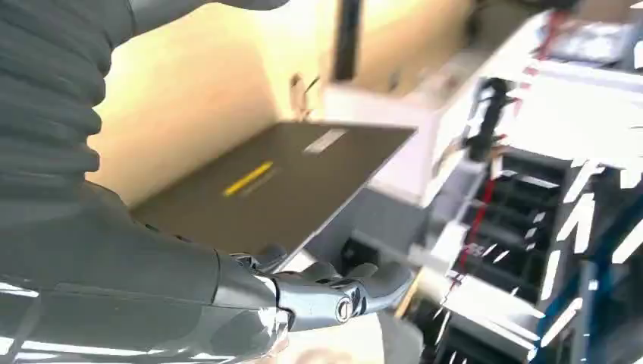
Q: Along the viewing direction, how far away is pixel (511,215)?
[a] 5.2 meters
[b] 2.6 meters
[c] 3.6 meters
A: [a]
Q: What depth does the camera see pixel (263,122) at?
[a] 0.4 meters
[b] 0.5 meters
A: [b]
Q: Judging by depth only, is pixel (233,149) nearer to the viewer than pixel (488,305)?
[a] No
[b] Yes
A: [b]
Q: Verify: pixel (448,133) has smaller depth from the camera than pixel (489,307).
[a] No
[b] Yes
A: [b]
